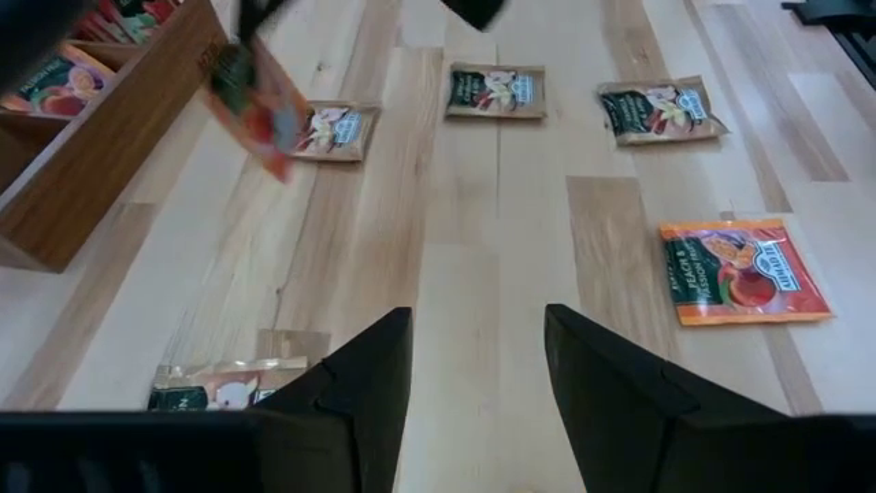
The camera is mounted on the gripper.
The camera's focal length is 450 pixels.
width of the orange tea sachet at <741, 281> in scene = 7.4 cm.
